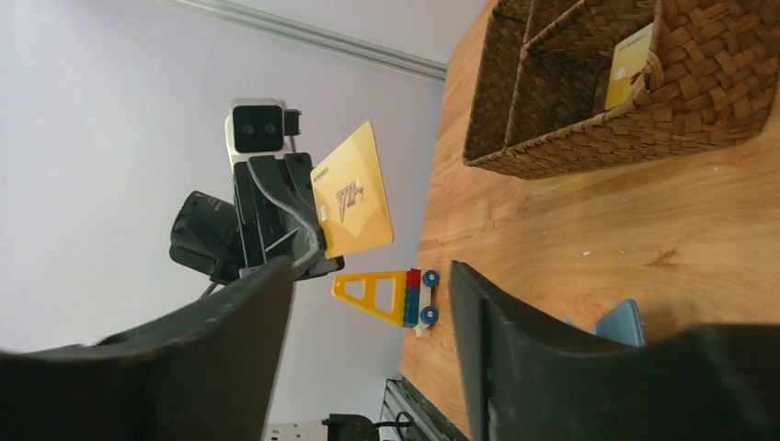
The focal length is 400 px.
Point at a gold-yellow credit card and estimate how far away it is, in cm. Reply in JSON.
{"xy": [350, 201], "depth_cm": 19.6}
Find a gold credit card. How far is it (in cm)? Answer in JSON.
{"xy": [629, 59], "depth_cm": 28.9}
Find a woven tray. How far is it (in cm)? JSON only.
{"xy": [697, 106], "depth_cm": 20.5}
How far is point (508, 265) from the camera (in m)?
0.45
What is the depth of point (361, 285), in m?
0.68
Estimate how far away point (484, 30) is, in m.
0.72
